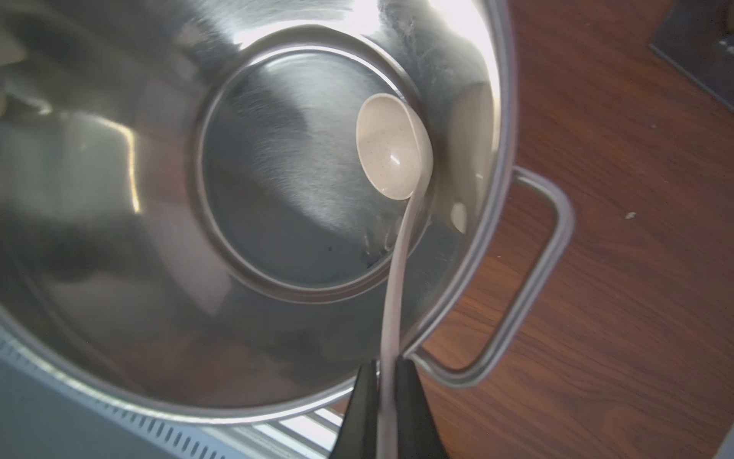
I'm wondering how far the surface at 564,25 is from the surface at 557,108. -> 8.0cm
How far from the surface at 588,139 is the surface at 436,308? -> 28.2cm
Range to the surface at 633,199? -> 27.6cm
